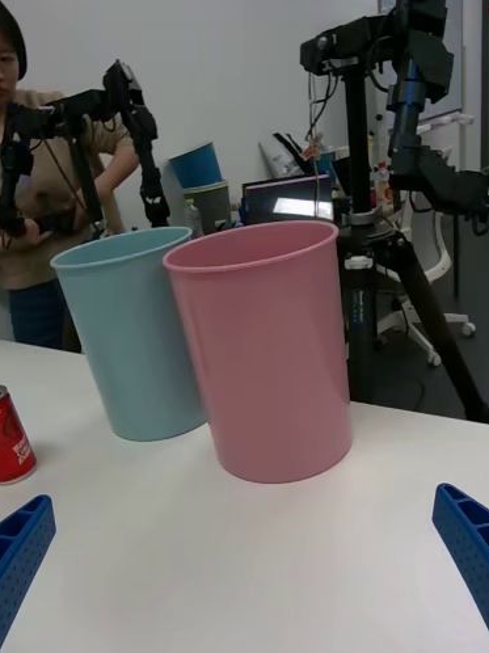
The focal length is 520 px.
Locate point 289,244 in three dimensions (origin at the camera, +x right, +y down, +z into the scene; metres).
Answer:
(0.047, -0.085, 0.548)

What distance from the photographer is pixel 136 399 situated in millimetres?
586

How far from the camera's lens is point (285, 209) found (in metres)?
1.296

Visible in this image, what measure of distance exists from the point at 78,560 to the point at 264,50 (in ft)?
9.353

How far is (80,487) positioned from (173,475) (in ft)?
0.336

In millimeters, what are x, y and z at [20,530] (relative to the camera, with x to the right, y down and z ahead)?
(-59, 53, 130)

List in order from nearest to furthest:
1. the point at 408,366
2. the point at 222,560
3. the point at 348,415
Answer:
the point at 222,560
the point at 348,415
the point at 408,366

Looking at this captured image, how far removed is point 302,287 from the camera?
431 mm

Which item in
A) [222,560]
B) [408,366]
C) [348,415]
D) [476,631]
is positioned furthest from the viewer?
[408,366]

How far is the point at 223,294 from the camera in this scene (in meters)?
0.428

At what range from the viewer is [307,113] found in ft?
10.002

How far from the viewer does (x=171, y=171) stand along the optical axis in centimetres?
229.6

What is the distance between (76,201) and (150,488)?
3.734 feet

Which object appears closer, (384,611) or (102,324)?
(384,611)

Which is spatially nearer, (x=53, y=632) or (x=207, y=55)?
(x=53, y=632)

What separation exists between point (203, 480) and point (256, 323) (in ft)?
0.607

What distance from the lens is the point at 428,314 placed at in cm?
89.3

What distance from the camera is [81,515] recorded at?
1.618ft

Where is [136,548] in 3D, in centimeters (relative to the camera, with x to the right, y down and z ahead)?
(-9.4, 19.4, 43.7)

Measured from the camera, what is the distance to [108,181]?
1.481 metres

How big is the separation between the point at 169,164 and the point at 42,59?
2.114ft

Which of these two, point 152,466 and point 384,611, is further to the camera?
point 152,466

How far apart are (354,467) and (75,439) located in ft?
1.146
